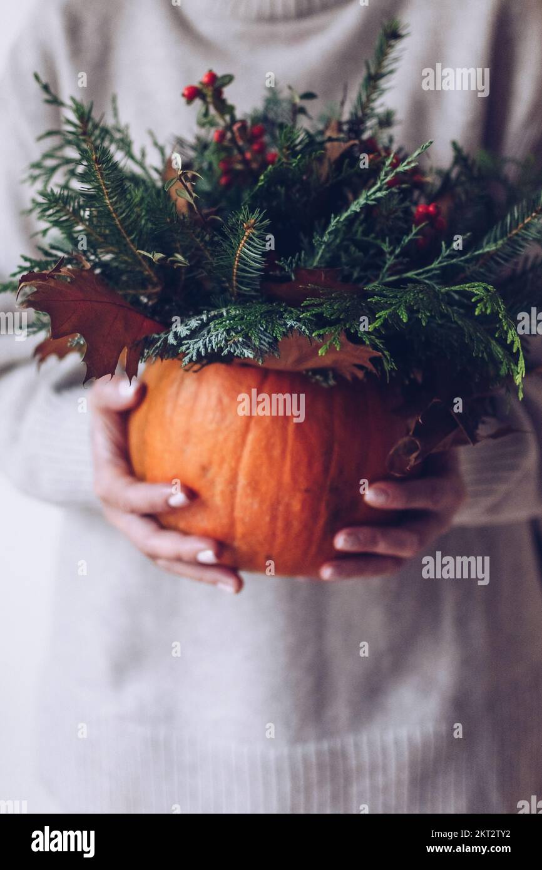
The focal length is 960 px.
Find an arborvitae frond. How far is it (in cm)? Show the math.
Position in the image: (361, 203)
Edges: (312, 265), (430, 139)
Size in the image = sqrt((430 - 312)**2 + (265 - 139)**2) = 173 px
Physical size ~ 11.4 cm
Depth = focal length * physical size / size in the image = 960 * 11.4 / 173 = 63.3 cm
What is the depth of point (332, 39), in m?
1.023
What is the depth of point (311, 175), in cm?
68.2
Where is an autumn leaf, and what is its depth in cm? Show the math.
Position in the image: (87, 317)
Edges: (22, 275), (139, 353)
Size in the image = sqrt((139 - 22)**2 + (353 - 275)**2) = 141 px
Physical size ~ 9.2 cm
Depth = focal length * physical size / size in the image = 960 * 9.2 / 141 = 62.6 cm
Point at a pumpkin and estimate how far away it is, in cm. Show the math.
Position in the image: (263, 459)
Edges: (128, 430), (383, 477)
Size in the image = sqrt((383 - 128)**2 + (477 - 430)**2) = 259 px
Physical size ~ 19.7 cm
Depth = focal length * physical size / size in the image = 960 * 19.7 / 259 = 73.0 cm
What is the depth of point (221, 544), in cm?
74.0
